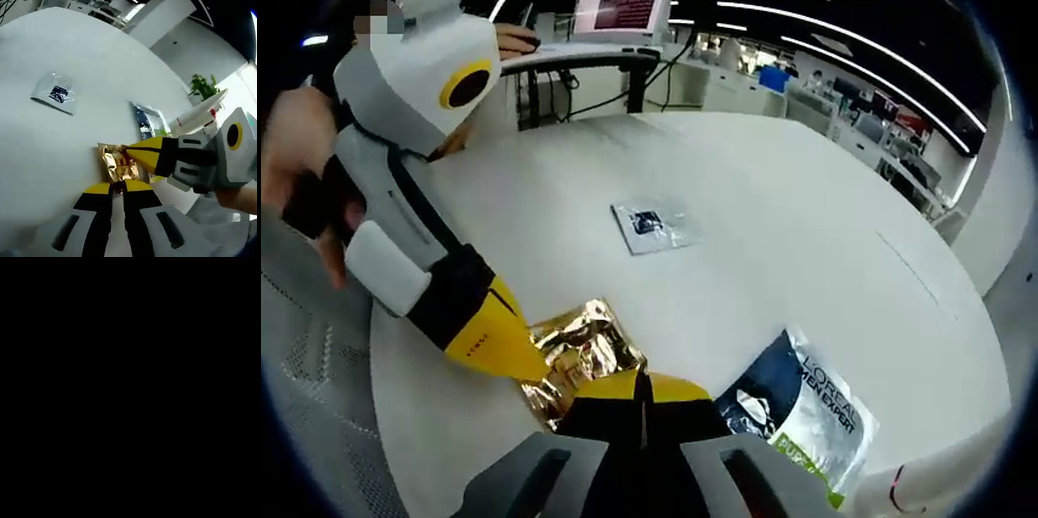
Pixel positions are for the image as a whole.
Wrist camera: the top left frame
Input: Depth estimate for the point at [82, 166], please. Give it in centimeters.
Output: 11.0 centimeters.
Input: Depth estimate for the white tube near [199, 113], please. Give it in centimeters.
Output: 23.3 centimeters.
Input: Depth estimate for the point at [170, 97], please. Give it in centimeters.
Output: 44.3 centimeters.
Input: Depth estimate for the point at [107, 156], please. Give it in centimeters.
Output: 12.7 centimeters.
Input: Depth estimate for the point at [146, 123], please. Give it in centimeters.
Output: 21.8 centimeters.
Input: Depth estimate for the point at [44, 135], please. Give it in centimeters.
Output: 9.6 centimeters.
